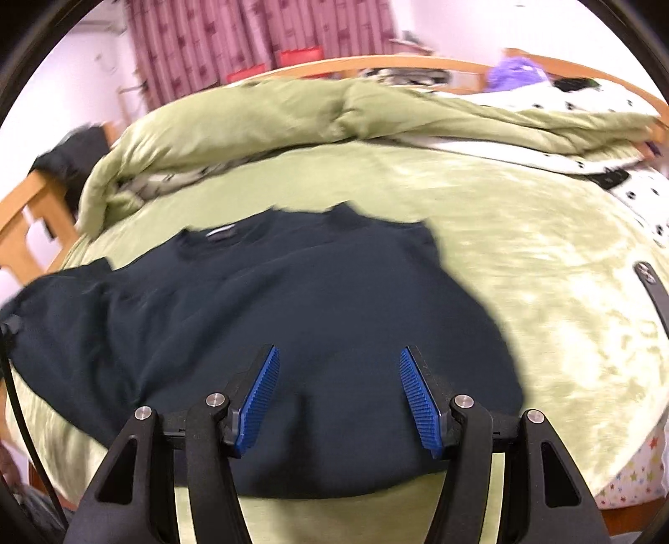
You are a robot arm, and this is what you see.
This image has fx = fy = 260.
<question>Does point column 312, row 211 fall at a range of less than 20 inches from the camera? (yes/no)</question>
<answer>yes</answer>
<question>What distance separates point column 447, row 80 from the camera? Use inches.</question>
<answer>Looking through the camera, point column 447, row 80 is about 56.4 inches away.</answer>
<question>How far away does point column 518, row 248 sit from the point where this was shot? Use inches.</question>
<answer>Point column 518, row 248 has a depth from the camera of 9.9 inches.</answer>
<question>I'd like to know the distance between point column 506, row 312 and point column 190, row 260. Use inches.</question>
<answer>The vector from point column 506, row 312 to point column 190, row 260 has a length of 15.2 inches.</answer>
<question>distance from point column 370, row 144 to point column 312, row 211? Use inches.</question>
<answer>Measured point to point, point column 370, row 144 and point column 312, row 211 are 13.4 inches apart.</answer>
